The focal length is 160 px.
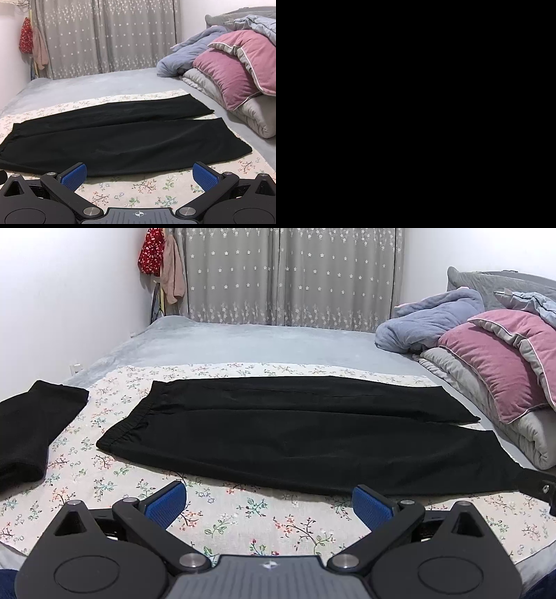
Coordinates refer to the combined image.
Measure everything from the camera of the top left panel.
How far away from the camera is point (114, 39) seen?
228.6 centimetres

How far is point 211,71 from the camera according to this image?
0.69m

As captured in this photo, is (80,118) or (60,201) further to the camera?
(80,118)

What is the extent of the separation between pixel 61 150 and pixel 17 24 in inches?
103.29

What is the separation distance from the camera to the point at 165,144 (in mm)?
423

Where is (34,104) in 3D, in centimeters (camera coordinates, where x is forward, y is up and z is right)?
(91.4, 6.5, -67.8)

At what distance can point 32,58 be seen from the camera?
2172mm

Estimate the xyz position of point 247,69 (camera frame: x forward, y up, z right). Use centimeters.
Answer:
(43.3, 14.7, 35.3)

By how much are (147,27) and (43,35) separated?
65.11 inches

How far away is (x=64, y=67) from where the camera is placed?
236.2 cm

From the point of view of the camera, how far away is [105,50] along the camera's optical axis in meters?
2.31

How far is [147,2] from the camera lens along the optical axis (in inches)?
83.19

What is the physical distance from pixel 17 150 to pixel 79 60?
2.19 m

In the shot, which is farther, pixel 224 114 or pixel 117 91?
pixel 117 91

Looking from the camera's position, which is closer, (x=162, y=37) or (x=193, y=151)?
(x=193, y=151)

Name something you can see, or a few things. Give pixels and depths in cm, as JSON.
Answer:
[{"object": "pink pillow", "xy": [247, 64], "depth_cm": 42.7}]

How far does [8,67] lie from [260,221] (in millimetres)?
2553

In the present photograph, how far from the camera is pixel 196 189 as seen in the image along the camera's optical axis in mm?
290
